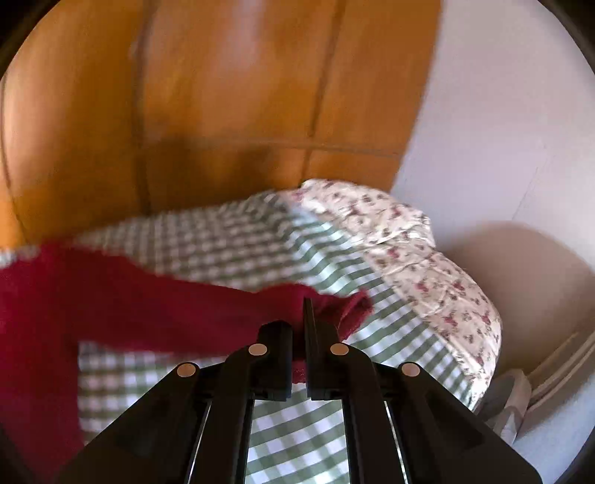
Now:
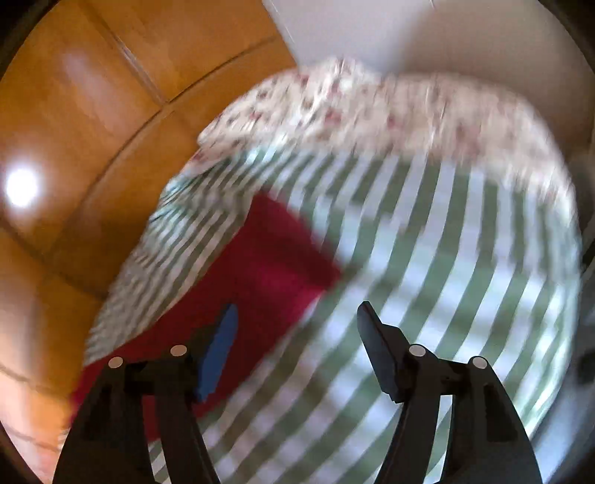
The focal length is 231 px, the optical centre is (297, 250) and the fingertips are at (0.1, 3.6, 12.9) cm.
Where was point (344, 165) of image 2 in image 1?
[385, 291]
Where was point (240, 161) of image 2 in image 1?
[326, 232]
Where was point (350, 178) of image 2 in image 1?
[384, 301]
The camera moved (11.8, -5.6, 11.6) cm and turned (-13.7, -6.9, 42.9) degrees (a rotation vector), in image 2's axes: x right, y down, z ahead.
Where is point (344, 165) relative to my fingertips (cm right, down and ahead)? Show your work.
Match in image 1: (385, 291)
Lens distortion: too large to triangulate
Estimated depth ≈ 23.8 cm
Right of the camera ≈ 5.2 cm
Down from the camera ≈ -9.4 cm
From the fingertips = (right, down, depth) - fingertips = (5.2, -9.4, 23.8) - (0.1, 3.6, 12.9) = (5.1, -13.0, 10.9) cm
Is that point where the fingertips would close? no
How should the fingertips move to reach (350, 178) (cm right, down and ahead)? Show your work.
Match in image 1: (384, 301)
Lens distortion: too large to triangulate
Estimated depth ≈ 22.4 cm
Right of the camera ≈ 5.5 cm
Down from the camera ≈ -7.4 cm
From the fingertips = (right, down, depth) - fingertips = (5.5, -7.4, 22.4) - (0.1, 3.6, 12.9) = (5.4, -11.0, 9.5) cm
Is that point where the fingertips would close? no
